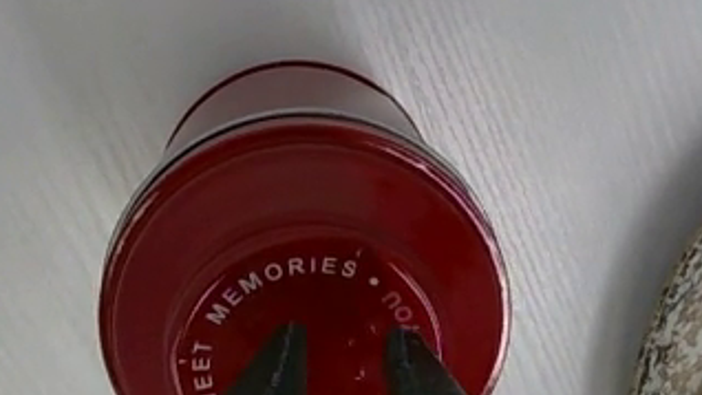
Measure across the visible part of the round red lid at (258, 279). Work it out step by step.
True span ≈ 7.9 cm
Opposite edges: (121, 223), (493, 375)
Span in pixels = √((493 − 121)² + (375 − 223)²) = 402 px
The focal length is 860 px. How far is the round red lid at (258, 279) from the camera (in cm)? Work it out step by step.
Depth = focal length × true span / span in pixels = 860 × 7.9 / 402 = 16.9 cm
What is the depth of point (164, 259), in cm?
16.1
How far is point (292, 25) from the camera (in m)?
0.25
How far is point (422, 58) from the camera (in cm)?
25.8
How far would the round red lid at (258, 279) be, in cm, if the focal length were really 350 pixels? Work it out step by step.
Depth = focal length × true span / span in pixels = 350 × 7.9 / 402 = 6.9 cm
